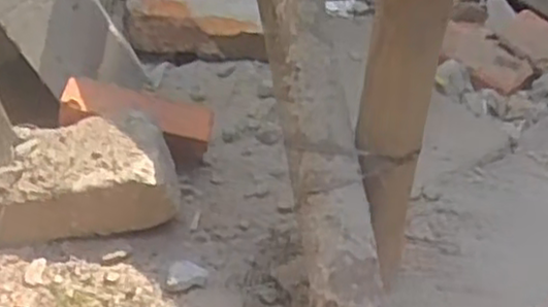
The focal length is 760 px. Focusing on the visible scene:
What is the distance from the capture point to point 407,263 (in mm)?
728

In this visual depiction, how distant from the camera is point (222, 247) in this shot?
74.7 centimetres

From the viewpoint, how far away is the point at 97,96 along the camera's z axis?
773 mm

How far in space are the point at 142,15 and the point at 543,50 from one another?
0.56 m

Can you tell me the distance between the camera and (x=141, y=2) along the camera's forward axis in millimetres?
1059

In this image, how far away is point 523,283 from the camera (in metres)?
0.72

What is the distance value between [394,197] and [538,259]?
0.22 meters

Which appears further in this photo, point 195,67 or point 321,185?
point 195,67

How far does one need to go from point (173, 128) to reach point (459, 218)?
30.9cm

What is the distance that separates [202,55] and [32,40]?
25.3 cm

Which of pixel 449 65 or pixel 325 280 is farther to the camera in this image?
pixel 449 65

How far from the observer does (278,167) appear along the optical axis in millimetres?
838

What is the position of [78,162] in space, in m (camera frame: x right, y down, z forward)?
(-0.183, 0.008, 0.719)

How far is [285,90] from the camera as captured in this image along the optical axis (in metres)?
0.60

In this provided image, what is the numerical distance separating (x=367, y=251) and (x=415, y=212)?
8.95 inches

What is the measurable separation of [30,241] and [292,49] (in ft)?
1.10

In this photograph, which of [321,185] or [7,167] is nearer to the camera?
[321,185]

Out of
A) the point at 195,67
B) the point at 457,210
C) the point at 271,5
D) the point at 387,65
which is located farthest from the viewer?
the point at 195,67

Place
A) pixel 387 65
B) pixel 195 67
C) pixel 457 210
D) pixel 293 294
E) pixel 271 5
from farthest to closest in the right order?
pixel 195 67 → pixel 457 210 → pixel 293 294 → pixel 271 5 → pixel 387 65

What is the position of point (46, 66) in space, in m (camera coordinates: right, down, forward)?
(-0.248, -0.095, 0.837)

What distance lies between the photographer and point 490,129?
0.95m

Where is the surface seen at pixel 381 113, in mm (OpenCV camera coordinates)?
(81, -30, 575)

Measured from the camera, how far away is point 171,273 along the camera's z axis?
702 millimetres
